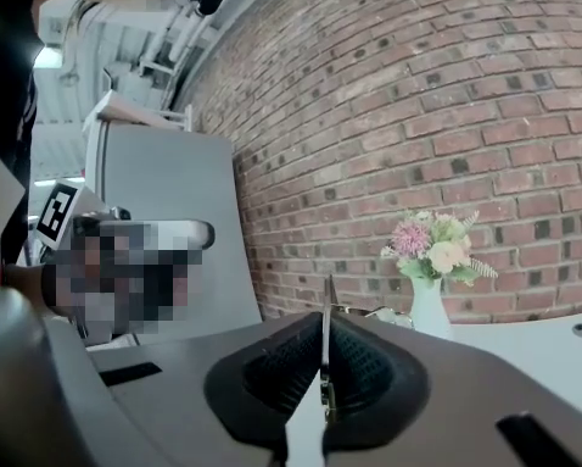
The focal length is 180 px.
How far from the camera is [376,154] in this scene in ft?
1.464

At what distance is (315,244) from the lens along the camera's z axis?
2.131 ft

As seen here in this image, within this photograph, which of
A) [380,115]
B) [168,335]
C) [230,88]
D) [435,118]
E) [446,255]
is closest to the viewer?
[446,255]

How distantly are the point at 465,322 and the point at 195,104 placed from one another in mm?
2087

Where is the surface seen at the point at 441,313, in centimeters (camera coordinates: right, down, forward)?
(27.4, 15.9, 26.6)

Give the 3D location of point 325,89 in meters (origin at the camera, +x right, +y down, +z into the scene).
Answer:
(0.102, -0.485, 0.513)

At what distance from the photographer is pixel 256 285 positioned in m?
0.970

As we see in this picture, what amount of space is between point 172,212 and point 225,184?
256 mm

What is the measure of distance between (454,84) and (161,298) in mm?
691

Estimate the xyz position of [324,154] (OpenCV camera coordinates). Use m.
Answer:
(0.104, -0.258, 0.561)

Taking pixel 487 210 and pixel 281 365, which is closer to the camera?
pixel 281 365

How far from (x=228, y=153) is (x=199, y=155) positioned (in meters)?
0.142

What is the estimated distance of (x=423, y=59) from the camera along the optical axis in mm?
293

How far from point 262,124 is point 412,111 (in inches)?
24.23

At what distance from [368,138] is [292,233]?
432mm

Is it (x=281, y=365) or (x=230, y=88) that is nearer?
(x=281, y=365)

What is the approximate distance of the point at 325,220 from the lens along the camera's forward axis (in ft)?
1.975

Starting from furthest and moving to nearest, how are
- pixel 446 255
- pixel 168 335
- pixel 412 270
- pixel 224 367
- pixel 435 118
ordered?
pixel 168 335, pixel 435 118, pixel 412 270, pixel 446 255, pixel 224 367

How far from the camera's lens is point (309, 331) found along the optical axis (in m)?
0.091

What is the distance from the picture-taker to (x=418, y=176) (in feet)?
1.259

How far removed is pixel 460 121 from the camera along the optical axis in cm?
28.1

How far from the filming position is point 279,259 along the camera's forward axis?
2.630 feet

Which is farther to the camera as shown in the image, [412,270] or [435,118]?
[435,118]
